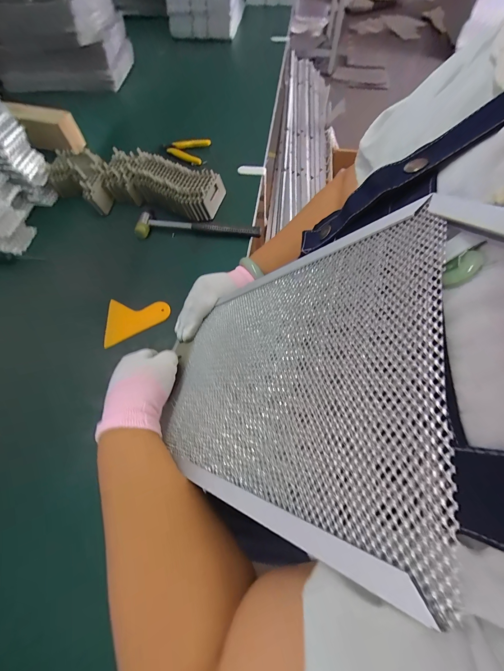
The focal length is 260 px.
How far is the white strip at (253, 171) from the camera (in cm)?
57.4
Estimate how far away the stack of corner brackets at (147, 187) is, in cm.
52.8
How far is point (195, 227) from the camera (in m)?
0.481
